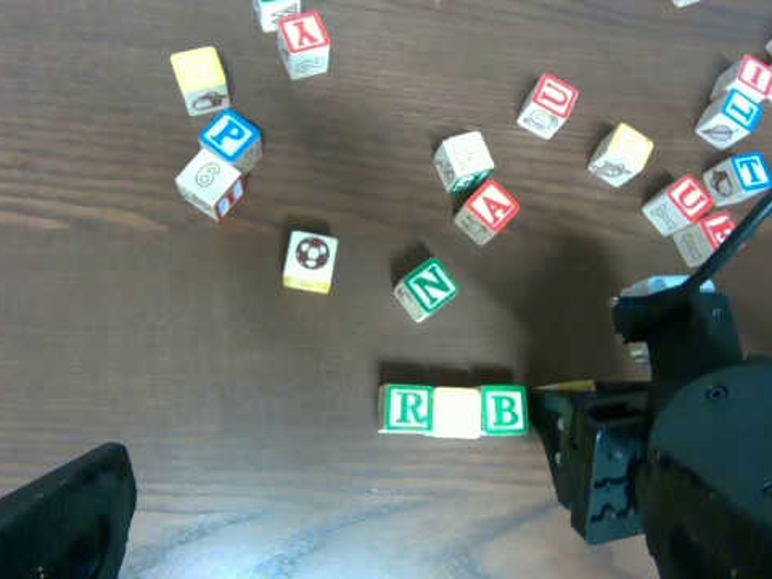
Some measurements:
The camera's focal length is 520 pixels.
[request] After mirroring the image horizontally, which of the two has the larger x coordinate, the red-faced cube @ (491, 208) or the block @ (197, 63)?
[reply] the block
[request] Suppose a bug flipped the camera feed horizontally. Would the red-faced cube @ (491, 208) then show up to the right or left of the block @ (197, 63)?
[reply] left
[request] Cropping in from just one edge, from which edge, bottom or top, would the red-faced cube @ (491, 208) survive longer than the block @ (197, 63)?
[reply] top
